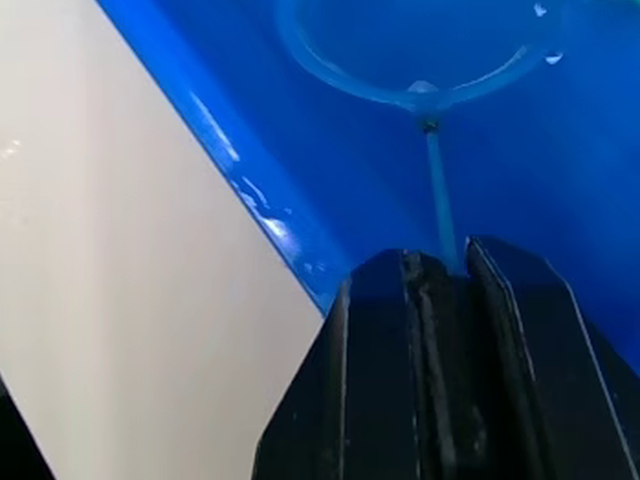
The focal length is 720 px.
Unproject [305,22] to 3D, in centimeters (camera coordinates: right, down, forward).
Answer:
(-0.4, -5.5, 18.0)

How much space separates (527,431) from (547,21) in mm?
132

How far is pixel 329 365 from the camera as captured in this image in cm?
6.7

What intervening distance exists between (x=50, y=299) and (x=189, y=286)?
0.057 metres

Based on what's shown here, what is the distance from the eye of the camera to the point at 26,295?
262mm

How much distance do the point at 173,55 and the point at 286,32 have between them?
57 mm

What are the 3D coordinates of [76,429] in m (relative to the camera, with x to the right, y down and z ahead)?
(-0.080, 0.062, 0.253)

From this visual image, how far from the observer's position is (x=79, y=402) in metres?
0.253

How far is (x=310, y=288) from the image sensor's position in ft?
0.375

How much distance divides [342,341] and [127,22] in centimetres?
9.3

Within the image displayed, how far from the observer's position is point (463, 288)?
78 millimetres

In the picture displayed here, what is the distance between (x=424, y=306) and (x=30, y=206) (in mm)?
222

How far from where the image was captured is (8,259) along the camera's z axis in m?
0.265

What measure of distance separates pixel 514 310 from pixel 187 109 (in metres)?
0.079

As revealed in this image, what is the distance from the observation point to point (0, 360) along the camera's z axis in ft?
0.864

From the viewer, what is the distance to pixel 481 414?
0.064 metres

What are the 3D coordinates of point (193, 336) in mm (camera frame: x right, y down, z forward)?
(-38, 30, 232)

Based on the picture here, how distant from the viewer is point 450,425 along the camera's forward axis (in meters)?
0.061
